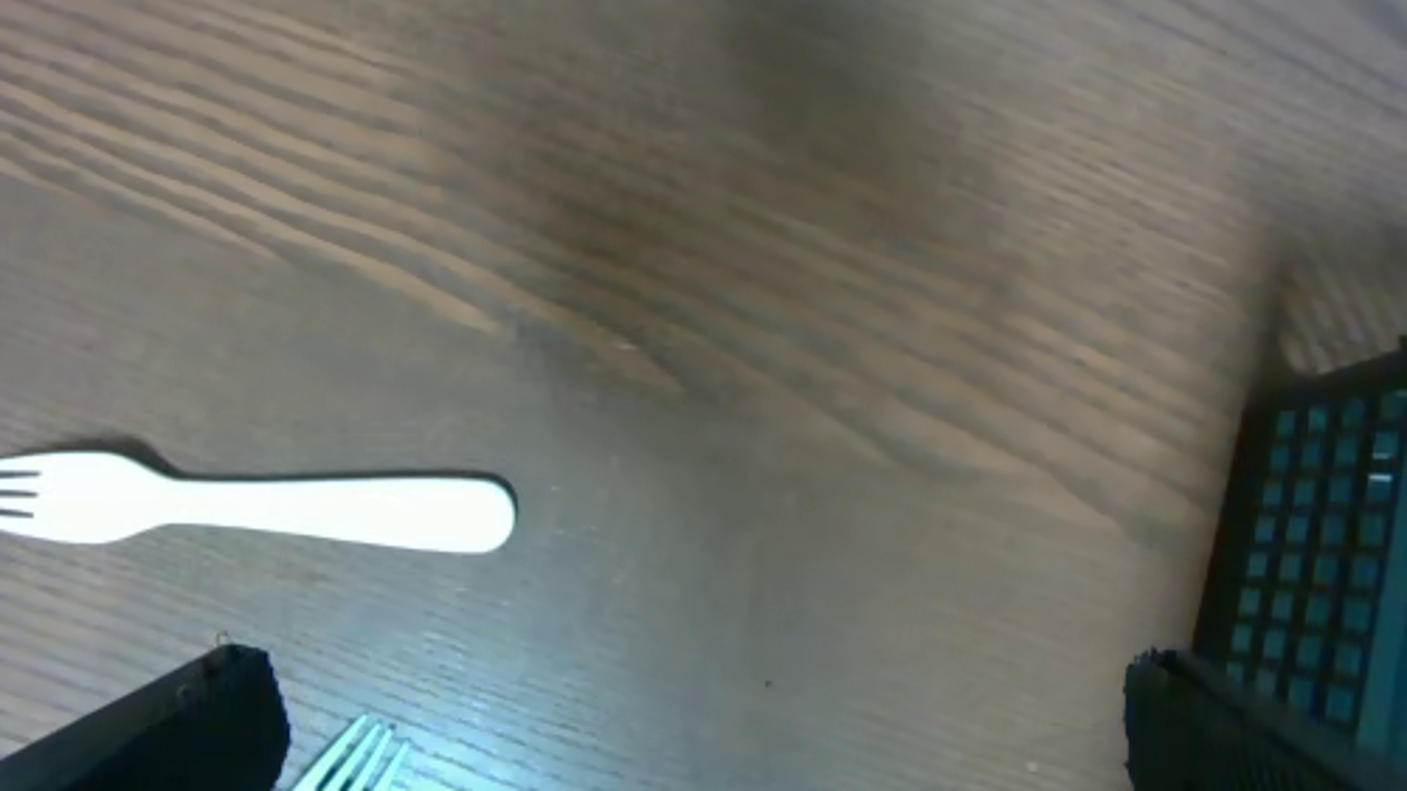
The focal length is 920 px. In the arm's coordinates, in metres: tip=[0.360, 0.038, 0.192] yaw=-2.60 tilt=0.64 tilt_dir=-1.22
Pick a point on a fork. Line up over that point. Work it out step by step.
Fork: at (83, 499)
Spot straight below the gripper: (599, 588)
Offset right in the image ~ -0.156 m
Offset up in the image ~ 0.025 m
Image right, in the arm's axes = (cos(yaw), sin(yaw)) = (cos(-2.60), sin(-2.60)) = (-0.857, -0.516)
Image up, in the arm's axes = (-sin(yaw), cos(yaw)) = (0.516, -0.857)
Move = offset right * image right + offset up * image up = -0.156 * (-0.857, -0.516) + 0.025 * (0.516, -0.857) = (0.147, 0.059) m
New position = tip + move = (0.360, 0.038) + (0.147, 0.059) = (0.507, 0.097) m
Distance to move = sqrt(0.147**2 + 0.059**2) = 0.158 m
Already lined up (within 0.02 m)? 0.158 >= 0.02, so no
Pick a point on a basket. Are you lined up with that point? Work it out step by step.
Basket: at (1391, 606)
Spot straight below the gripper: (599, 588)
Offset right in the image ~ 0.205 m
Offset up in the image ~ 0.000 m
Image right, in the arm's axes = (cos(yaw), sin(yaw)) = (cos(-2.60), sin(-2.60)) = (-0.857, -0.516)
Image up, in the arm's axes = (-sin(yaw), cos(yaw)) = (0.516, -0.857)
Move = offset right * image right + offset up * image up = 0.205 * (-0.857, -0.516) + 0.000 * (0.516, -0.857) = (-0.176, -0.106) m
New position = tip + move = (0.360, 0.038) + (-0.176, -0.106) = (0.184, -0.068) m
Distance to move = sqrt((-0.176)**2 + (-0.106)**2) = 0.205 m
Lined up (within 0.02 m)? 0.205 >= 0.02, so no
